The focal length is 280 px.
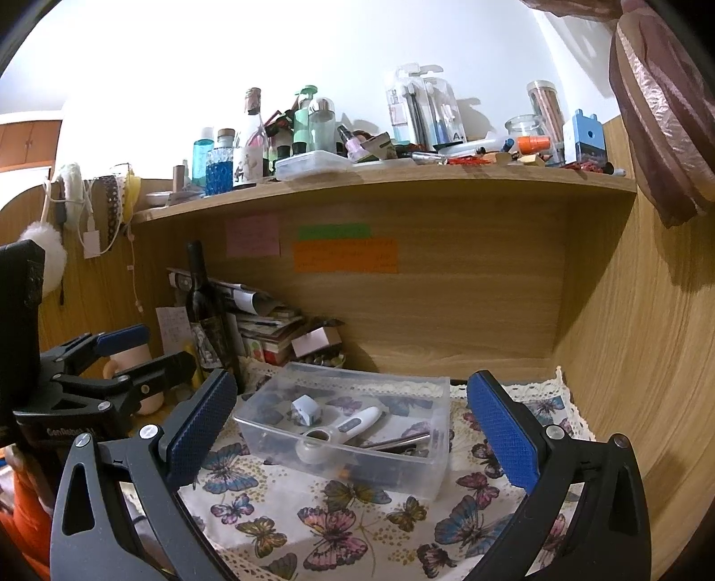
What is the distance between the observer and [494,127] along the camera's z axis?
0.40 metres

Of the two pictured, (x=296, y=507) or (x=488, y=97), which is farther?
(x=488, y=97)

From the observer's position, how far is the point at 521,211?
40.2 centimetres

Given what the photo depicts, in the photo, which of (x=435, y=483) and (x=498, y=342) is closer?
(x=435, y=483)

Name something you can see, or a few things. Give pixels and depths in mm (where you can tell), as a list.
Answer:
- small white block (307, 409): 376 mm
- clear plastic box (403, 475)
- wooden wall (636, 358)

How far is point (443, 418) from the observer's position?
302mm

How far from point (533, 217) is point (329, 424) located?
18.83 inches

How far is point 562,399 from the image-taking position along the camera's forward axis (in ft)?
1.10

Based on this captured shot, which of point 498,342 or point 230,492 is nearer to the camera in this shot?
point 230,492

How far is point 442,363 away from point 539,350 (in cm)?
20.0

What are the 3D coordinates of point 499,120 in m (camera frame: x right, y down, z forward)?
(0.262, -0.312, 0.389)

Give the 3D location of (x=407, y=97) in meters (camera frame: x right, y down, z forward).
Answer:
(0.084, -0.319, 0.372)

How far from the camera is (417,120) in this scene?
0.38m

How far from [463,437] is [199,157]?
25.61 inches

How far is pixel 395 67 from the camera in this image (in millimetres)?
363

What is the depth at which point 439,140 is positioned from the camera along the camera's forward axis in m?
0.38

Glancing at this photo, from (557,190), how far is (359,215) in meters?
0.33

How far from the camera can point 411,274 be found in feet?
1.60
